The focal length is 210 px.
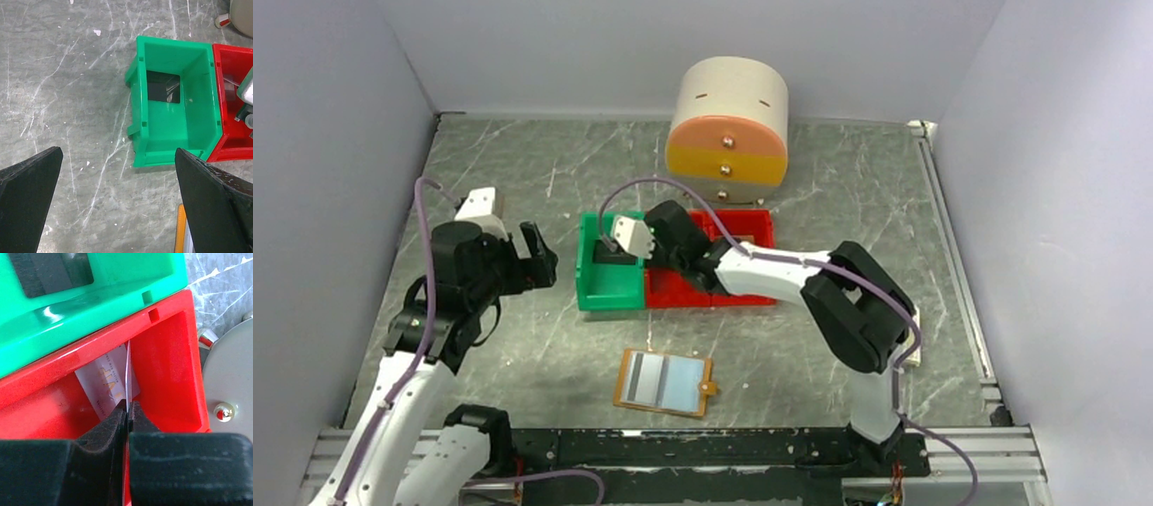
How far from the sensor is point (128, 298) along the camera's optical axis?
0.333 feet

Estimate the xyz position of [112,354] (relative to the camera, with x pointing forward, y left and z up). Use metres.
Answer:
(0.190, 0.013, 0.023)

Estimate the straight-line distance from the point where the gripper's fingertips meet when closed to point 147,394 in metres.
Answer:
0.06

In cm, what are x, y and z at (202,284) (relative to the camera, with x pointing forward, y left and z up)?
(24.6, -9.3, 11.6)

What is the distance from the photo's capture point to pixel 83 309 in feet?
0.32

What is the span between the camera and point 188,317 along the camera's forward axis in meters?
0.13

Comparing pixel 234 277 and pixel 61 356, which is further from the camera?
pixel 234 277

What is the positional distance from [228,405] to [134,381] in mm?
113

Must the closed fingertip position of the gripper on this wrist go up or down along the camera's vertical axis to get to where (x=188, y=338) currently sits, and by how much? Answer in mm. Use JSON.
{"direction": "up", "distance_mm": 42}

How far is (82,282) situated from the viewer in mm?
161

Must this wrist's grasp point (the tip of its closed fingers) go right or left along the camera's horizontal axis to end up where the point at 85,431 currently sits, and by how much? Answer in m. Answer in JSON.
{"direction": "left", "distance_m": 0.044}

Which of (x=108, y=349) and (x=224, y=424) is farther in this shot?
(x=224, y=424)

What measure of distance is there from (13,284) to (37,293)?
0.049 feet

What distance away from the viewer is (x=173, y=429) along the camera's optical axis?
0.588 feet

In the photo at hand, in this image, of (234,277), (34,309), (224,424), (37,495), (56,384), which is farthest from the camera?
(234,277)

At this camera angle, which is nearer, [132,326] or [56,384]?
[132,326]

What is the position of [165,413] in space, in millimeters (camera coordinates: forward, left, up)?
(195, -37, -32)

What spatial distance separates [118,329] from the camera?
3.95 inches

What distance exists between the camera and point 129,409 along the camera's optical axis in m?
0.12

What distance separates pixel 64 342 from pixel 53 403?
3.76 inches

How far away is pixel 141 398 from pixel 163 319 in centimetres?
11.7

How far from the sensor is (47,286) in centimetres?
14.8

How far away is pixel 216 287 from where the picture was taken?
26.3 cm

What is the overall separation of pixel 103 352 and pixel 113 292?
0.04 meters

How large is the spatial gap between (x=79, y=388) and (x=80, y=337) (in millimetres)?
94

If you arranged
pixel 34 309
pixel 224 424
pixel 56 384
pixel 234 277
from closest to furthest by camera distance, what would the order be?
pixel 34 309, pixel 56 384, pixel 224 424, pixel 234 277

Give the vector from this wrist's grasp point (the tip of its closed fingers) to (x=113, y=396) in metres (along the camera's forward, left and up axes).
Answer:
(0.053, 0.018, 0.000)
